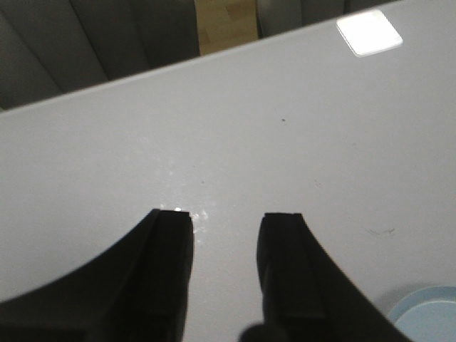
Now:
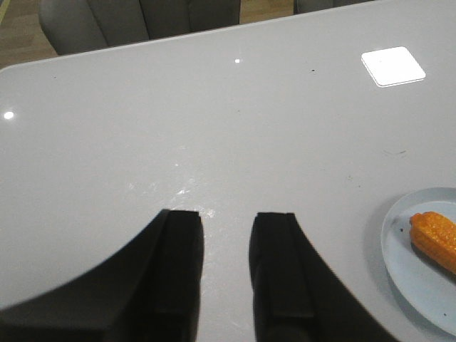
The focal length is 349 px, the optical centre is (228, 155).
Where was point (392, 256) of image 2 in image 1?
out of view
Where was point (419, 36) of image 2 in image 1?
[398, 60]
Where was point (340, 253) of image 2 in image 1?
out of view
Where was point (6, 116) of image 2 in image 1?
out of view
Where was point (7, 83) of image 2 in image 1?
out of view
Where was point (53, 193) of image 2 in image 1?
out of view
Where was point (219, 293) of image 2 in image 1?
out of view
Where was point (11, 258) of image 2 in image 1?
out of view
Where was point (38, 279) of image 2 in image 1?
out of view
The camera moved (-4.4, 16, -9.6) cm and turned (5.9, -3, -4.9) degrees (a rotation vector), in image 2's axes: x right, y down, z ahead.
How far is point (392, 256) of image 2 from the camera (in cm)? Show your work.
In image 1: out of view, so can't triangulate
Depth by eye ~ 42.9 cm
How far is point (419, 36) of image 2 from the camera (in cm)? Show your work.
In image 1: (398, 60)
Lens distortion: small
Corrected for the turn = (398, 60) rotated by (-5.9, 3, 4.9) degrees = (424, 111)
Shift in y = 111 - 36 = 75 px
Pixels from centre = 111 - 155 = -44 px
Depth = (focal length * move down - pixels from centre * move ahead) / shift = (349 * 16 - (-44) * (-9.6)) / 75 = (5584 - 422.4) / 75 = 5161.6 / 75 = 68.8 cm
